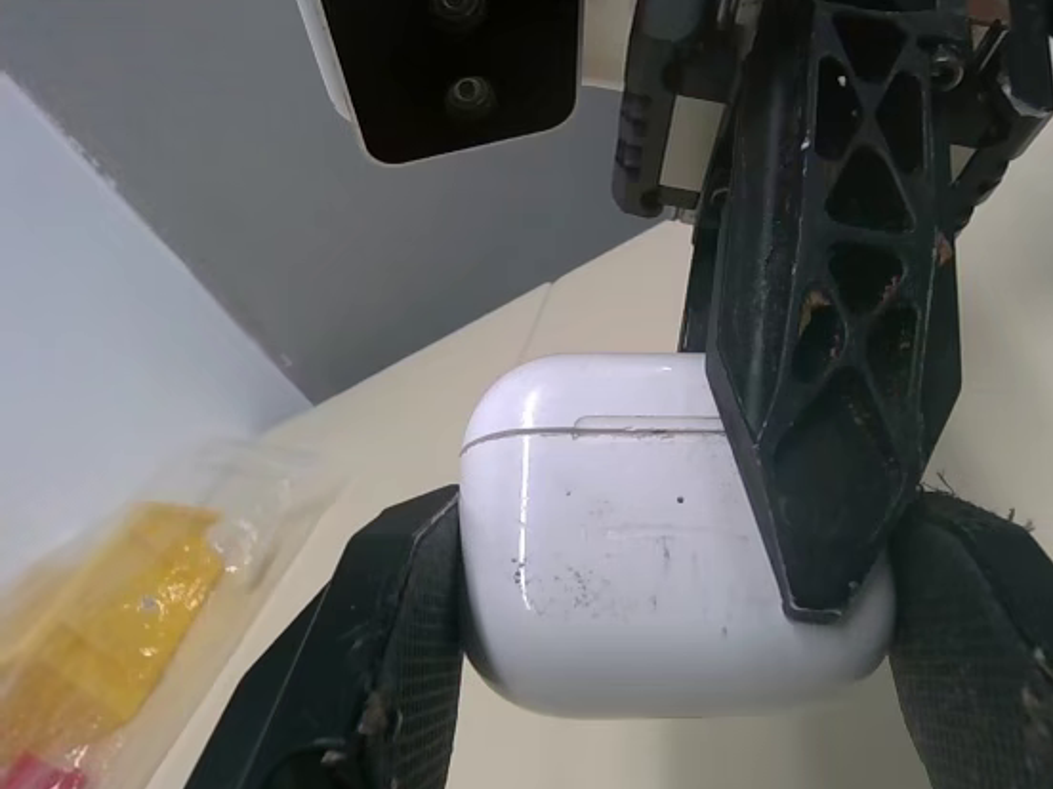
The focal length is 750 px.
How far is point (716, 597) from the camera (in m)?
0.080
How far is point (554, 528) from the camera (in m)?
0.084
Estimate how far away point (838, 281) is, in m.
0.079
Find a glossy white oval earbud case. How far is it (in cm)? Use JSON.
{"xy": [624, 599], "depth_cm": 8.1}
